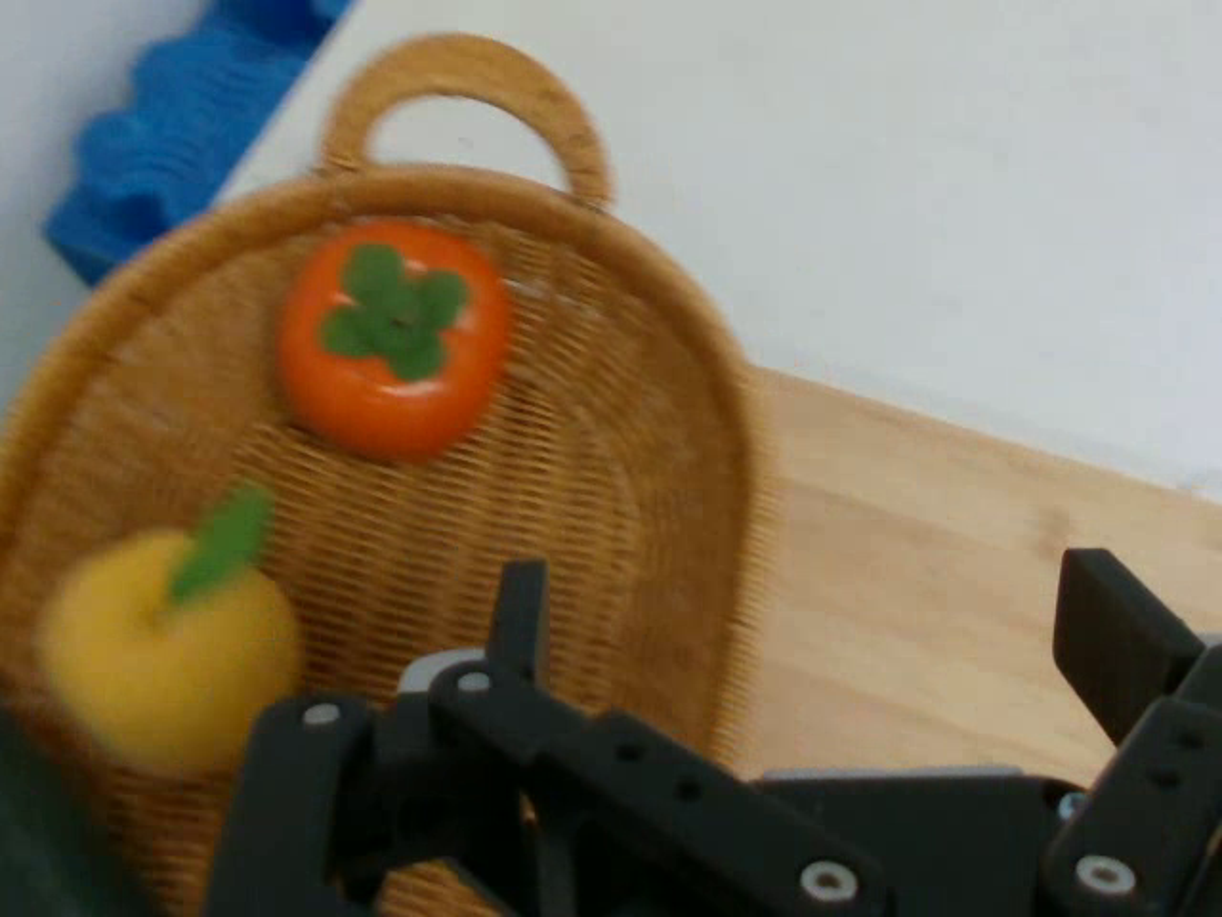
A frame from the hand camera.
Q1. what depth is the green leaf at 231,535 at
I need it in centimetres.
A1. ~38.7 centimetres

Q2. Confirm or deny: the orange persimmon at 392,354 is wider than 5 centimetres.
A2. Yes

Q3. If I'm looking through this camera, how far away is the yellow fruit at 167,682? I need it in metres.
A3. ~0.359 metres

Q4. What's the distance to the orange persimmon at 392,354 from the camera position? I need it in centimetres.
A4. ~40.7 centimetres

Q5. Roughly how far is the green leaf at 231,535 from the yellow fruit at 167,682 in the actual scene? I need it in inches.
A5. ~2.1 inches

